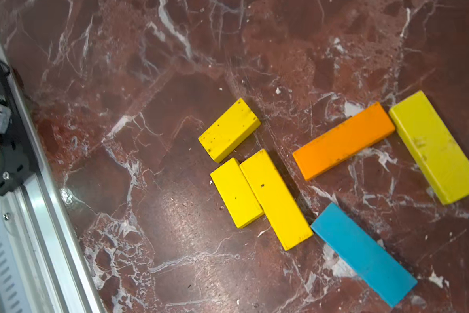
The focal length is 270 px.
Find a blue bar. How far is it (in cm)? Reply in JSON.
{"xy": [362, 255], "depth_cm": 22.8}
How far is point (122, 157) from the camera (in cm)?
32.3
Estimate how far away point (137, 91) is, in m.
0.328
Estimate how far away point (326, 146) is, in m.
0.247
